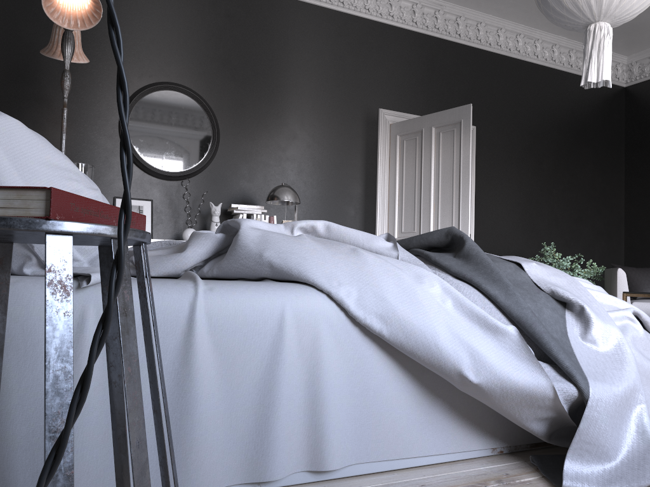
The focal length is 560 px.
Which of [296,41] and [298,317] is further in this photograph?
[296,41]

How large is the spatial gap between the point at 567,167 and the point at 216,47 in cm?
493

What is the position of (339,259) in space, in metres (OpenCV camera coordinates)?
(0.05, 0.02, 1.80)

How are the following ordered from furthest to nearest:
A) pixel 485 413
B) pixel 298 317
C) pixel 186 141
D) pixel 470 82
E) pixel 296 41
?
pixel 470 82 → pixel 296 41 → pixel 186 141 → pixel 485 413 → pixel 298 317

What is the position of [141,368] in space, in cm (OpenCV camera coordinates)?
(-47, 29, 143)

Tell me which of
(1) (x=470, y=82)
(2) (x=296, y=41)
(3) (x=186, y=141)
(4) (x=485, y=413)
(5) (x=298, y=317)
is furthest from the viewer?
(1) (x=470, y=82)

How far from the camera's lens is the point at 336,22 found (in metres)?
6.11

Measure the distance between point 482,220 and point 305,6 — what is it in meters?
3.24

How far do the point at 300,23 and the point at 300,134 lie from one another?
117cm

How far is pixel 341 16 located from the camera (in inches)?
242

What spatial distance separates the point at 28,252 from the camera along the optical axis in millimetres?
1492

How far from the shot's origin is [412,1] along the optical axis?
647 centimetres

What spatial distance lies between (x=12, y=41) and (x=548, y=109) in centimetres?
626

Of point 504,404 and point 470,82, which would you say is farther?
point 470,82

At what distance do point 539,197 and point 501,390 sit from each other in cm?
627

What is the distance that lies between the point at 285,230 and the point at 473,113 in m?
5.49

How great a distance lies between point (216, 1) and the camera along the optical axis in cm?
552

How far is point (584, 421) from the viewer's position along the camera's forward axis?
5.44ft

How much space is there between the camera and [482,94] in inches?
276

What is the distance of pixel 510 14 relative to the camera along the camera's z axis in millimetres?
6900

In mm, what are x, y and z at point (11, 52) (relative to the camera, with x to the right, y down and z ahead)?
(-2630, -1701, 4724)

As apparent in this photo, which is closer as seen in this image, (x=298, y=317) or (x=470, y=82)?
(x=298, y=317)

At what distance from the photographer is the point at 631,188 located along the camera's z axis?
8.06 meters
